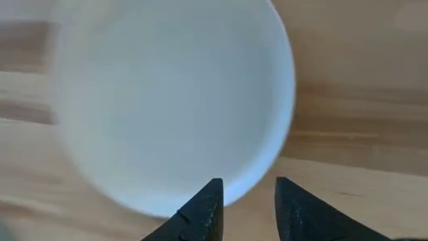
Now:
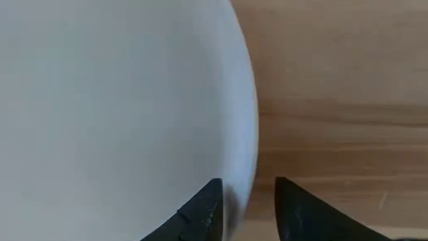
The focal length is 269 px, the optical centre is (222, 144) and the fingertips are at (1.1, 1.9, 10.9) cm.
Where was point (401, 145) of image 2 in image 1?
[393, 116]
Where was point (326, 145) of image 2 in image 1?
[337, 112]
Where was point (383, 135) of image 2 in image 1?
[380, 108]
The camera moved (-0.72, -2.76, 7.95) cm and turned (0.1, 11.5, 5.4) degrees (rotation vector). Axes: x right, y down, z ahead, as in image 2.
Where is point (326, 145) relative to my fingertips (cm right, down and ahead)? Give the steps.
In image 1: (337, 112)
Lens distortion: small
With the camera's turn undone = (337, 112) rotated by (-0.1, -11.5, -5.4) degrees = (274, 107)
Disparity in x = 274 − 326 = -52 px
Pixels from centre = 274 − 222 = 52 px
Depth = (focal length × move right − pixels from centre × move ahead) / disparity = (269 × (-0.72) − 52 × 7.95) / (-52) = (-193.68 − 413.4) / (-52) = -607.08 / (-52) = 11.7 cm
Right of the camera = (x − centre x) × depth / focal length = (326 − 222) × 11.7 / 269 = 4.5 cm
Down from the camera = (y − centre y) × depth / focal length = (145 − 144) × 11.7 / 269 = 0.0 cm
From the fingertips = (right, down, depth) − fingertips = (4.5, 0.0, 11.7) − (1.1, 1.9, 10.9) = (3.4, -1.9, 0.8) cm
Between the fingers? maybe
